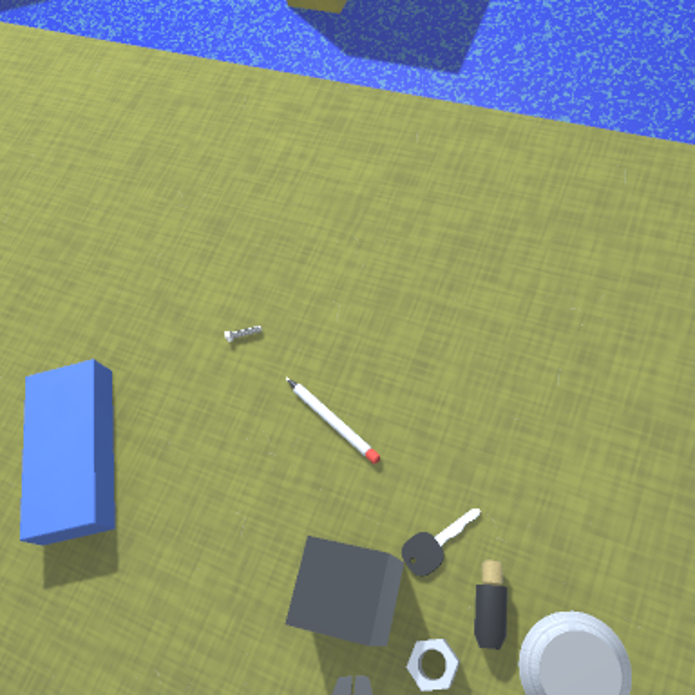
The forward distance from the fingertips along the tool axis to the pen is 0.334 m.
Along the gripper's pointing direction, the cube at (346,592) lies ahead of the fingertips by 0.248 m.
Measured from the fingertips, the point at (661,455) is 0.340 m away.
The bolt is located 0.396 m from the end effector's fingertips.
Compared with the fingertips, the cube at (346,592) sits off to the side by 0.013 m to the left.
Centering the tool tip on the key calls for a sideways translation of 0.037 m to the right.
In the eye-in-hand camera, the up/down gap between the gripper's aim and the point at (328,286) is 0.103 m up.
